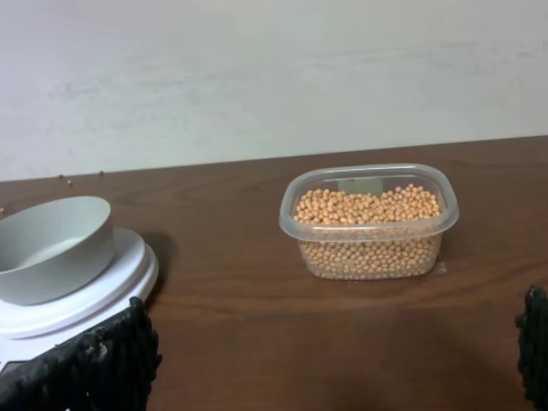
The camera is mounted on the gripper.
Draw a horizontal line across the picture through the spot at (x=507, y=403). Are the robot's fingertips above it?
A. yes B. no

A

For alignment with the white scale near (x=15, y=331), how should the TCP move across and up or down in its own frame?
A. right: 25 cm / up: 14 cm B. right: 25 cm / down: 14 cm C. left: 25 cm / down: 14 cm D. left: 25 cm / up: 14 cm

C

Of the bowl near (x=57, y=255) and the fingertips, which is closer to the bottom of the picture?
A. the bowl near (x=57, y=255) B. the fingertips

B

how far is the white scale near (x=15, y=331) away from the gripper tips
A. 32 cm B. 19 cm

A

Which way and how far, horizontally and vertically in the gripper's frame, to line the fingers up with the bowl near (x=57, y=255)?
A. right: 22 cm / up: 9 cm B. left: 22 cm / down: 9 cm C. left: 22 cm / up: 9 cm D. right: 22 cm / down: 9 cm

B

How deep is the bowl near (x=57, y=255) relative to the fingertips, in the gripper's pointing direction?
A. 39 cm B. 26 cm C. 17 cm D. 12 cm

C

